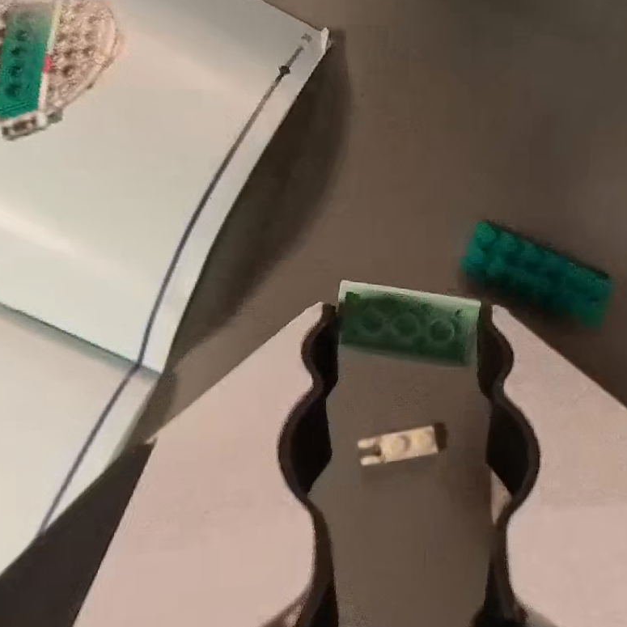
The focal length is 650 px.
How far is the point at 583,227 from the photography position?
20.7 centimetres

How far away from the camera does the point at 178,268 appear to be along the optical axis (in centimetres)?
17.4

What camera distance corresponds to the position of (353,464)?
18.4cm

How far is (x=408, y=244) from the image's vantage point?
201mm

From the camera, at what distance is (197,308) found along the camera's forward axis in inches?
7.54

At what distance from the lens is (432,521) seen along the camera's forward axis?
0.594 ft

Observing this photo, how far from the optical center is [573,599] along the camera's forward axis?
0.214 ft

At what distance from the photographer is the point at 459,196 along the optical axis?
207mm

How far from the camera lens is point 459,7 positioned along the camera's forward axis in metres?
0.223
